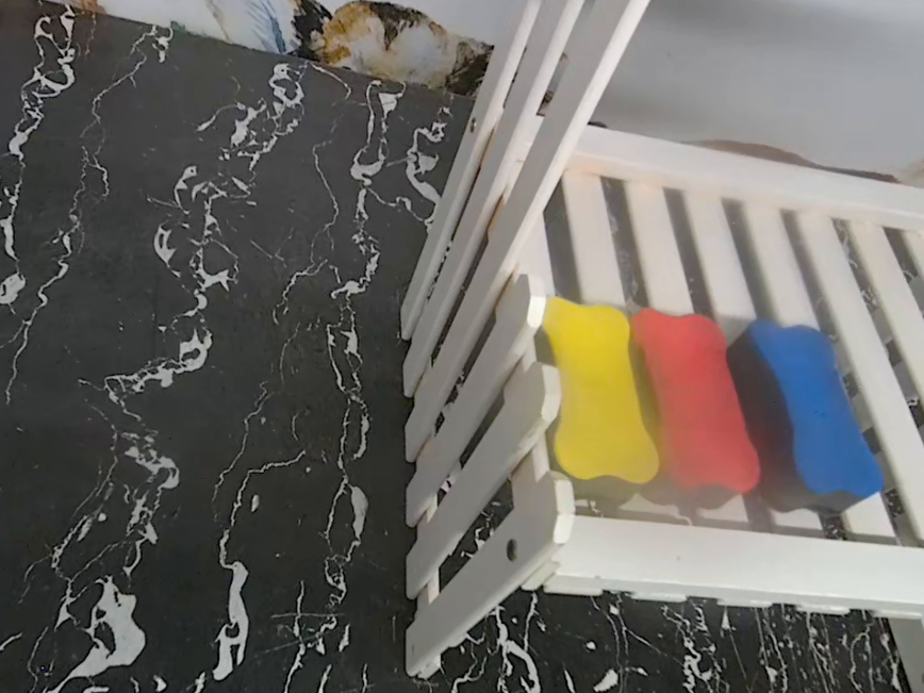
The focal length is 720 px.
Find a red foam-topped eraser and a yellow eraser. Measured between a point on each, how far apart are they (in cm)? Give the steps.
Red foam-topped eraser: at (708, 447), depth ≈ 24.5 cm
Yellow eraser: at (601, 430), depth ≈ 24.1 cm
Gap across the image ≈ 3.8 cm
Depth gap = 24.5 - 24.1 = 0.4 cm
Straight-line distance = sqrt(gap across the image^2 + depth gap^2) = sqrt(3.8^2 + 0.4^2) = 3.8 cm
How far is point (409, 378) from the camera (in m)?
0.41
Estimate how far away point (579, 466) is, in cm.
23.3
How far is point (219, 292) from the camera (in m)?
0.43
